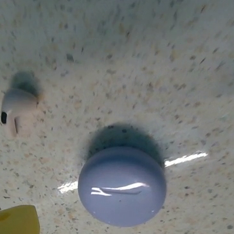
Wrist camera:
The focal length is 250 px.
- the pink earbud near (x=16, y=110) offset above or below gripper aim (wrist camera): 1 inch up.
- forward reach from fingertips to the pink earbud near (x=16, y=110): 2 inches.
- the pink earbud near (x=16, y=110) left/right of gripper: Left.
